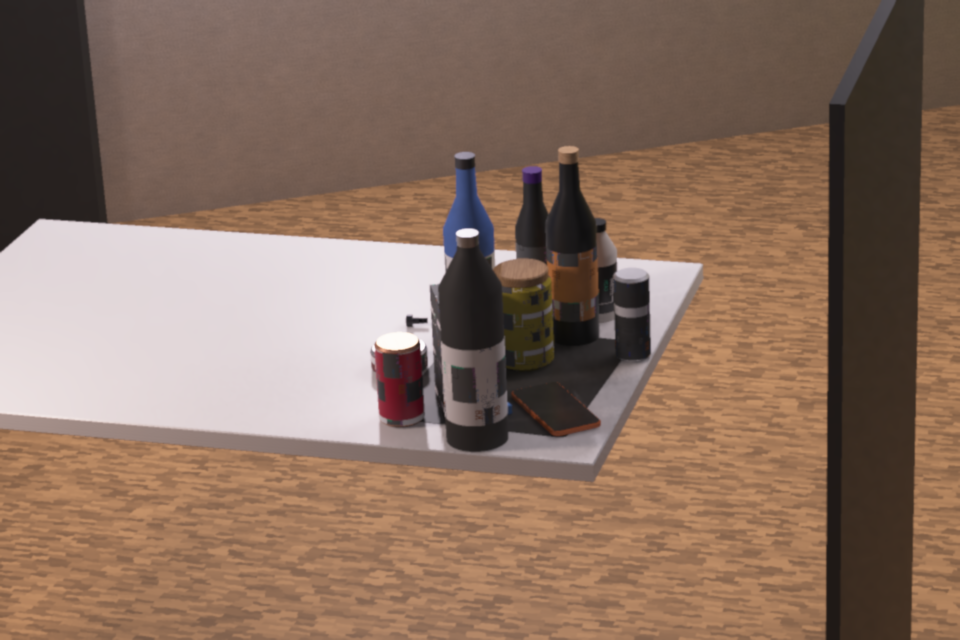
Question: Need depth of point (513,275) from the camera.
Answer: 13.2 feet

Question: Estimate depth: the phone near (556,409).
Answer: 12.9 feet

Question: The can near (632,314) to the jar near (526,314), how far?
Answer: 0.5 feet

